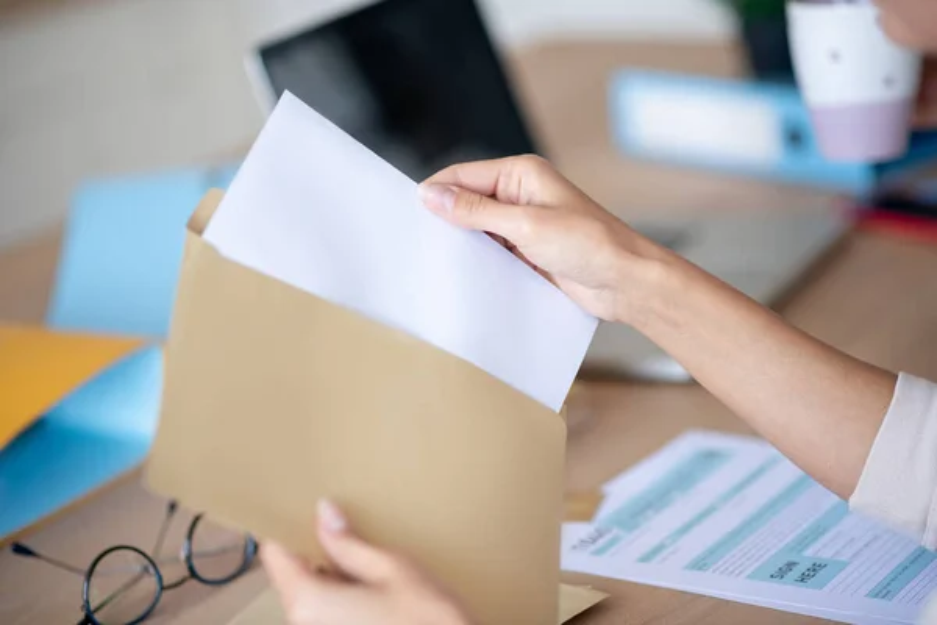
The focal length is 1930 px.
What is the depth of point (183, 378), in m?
1.081
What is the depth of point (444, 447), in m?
1.126
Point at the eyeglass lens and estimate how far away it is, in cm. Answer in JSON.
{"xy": [217, 552], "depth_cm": 133.9}
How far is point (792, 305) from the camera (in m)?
1.625
